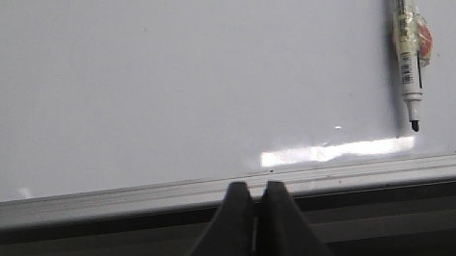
**Question:** does the tool need to go right to center on the marker located at x=406, y=35
Reply YES or NO.
**Answer:** YES

**Question:** how much do we shift the wrist sideways to center the fingers on the whiteboard located at x=147, y=37
**Answer:** left by 7.9 centimetres

